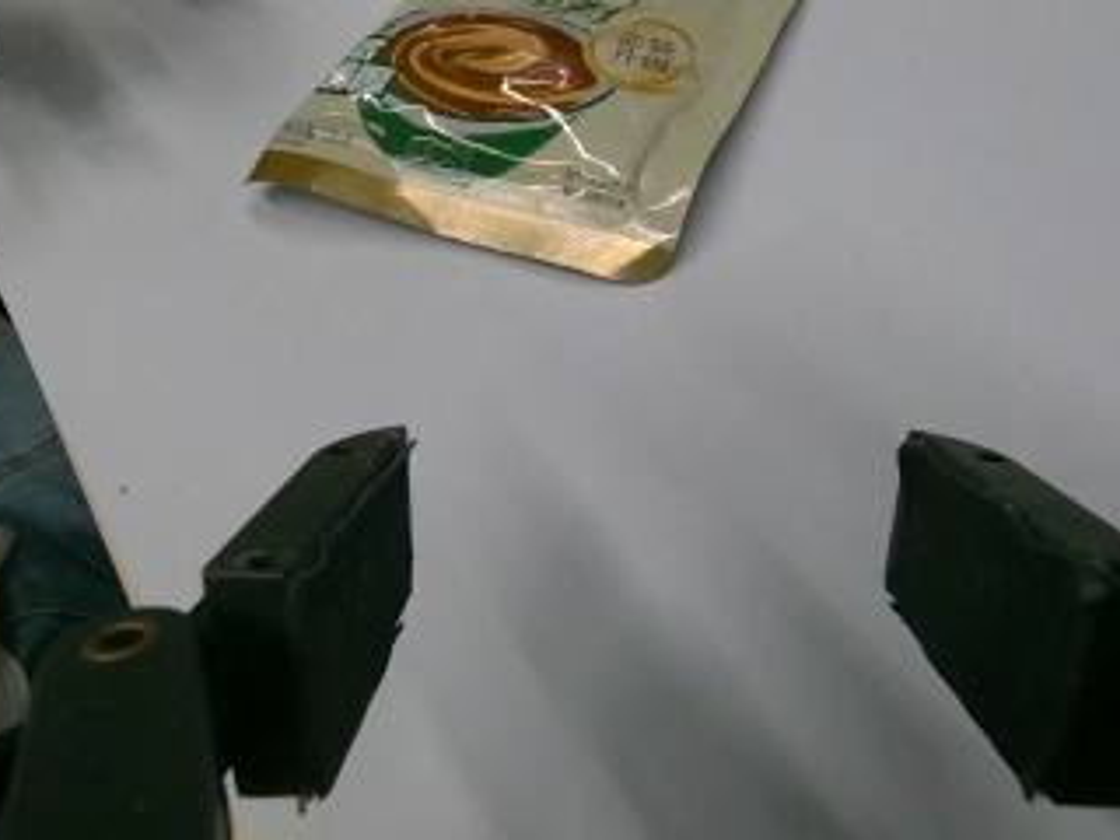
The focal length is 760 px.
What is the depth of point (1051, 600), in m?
0.07
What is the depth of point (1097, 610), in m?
0.06
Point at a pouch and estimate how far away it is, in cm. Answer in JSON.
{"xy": [537, 120], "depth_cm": 18.1}
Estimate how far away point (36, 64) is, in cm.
29.5
